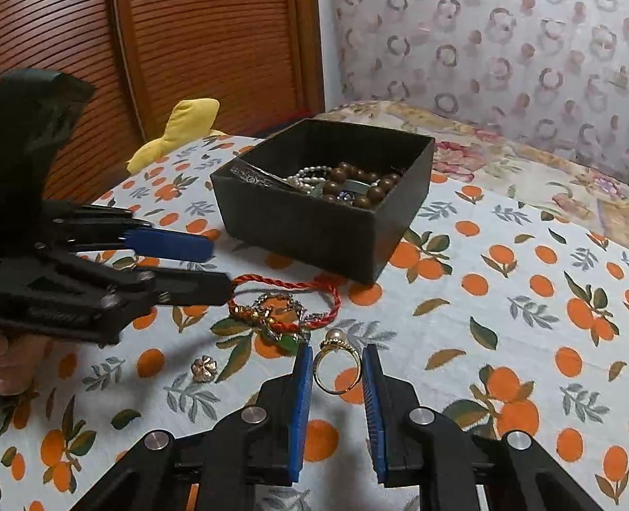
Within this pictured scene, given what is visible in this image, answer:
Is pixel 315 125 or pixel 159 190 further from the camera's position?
pixel 159 190

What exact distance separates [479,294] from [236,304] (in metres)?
0.155

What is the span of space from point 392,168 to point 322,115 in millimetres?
1065

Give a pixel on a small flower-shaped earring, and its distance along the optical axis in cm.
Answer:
[203, 369], 16.0 cm

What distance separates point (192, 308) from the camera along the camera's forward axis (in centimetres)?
20.0

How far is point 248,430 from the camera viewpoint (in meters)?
0.071

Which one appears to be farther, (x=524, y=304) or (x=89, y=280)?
(x=524, y=304)

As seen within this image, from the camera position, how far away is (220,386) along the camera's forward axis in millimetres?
156

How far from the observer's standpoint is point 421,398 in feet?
0.455

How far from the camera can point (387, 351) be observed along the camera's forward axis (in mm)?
162

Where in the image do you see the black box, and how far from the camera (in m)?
[324, 216], 0.180 m

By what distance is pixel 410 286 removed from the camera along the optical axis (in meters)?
0.194

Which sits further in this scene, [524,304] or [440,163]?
[440,163]

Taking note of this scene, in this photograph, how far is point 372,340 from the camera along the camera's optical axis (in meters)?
0.169

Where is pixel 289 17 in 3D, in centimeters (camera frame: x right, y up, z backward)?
(-11.8, 94.7, -100.7)

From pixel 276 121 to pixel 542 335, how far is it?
123.9cm

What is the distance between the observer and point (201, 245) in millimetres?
203

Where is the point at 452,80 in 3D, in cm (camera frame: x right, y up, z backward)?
(82.4, 109.8, -161.7)

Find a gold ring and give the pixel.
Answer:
(337, 359)

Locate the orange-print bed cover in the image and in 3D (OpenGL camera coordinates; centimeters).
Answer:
(572, 341), at (15.8, -5.1, -14.4)

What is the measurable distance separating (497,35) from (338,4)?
106.3 cm
